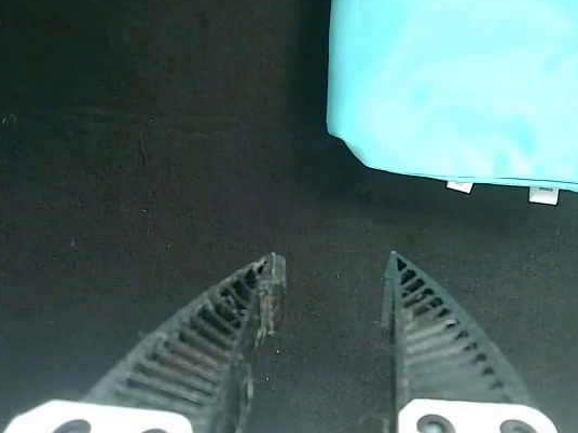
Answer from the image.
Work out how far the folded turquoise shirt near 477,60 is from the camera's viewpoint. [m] The folded turquoise shirt near 477,60 sits about 0.244 m away.
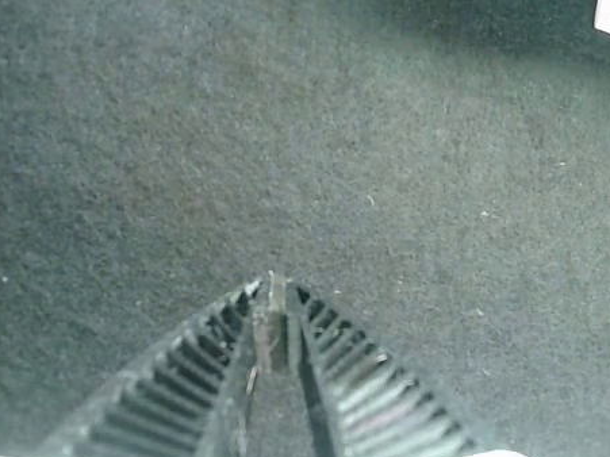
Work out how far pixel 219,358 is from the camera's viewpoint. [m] Pixel 219,358 sits about 0.104 m away.
